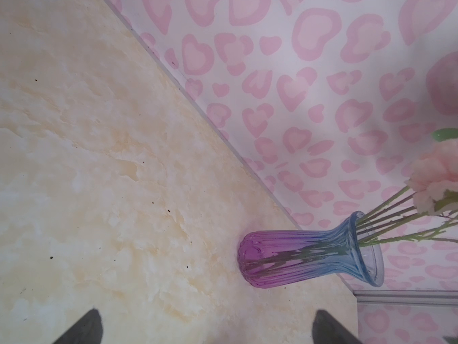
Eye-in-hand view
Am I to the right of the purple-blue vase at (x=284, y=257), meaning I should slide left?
no
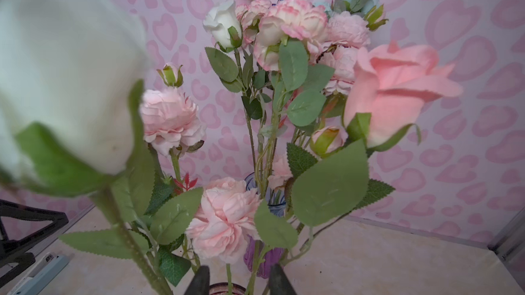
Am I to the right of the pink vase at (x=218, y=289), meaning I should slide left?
yes
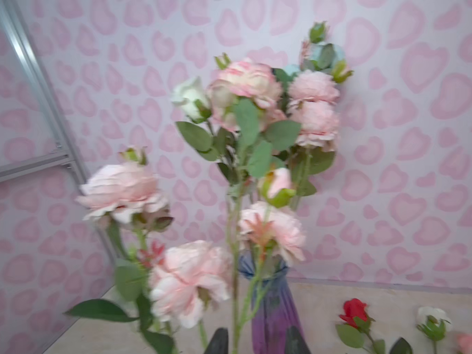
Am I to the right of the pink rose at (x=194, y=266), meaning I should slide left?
yes
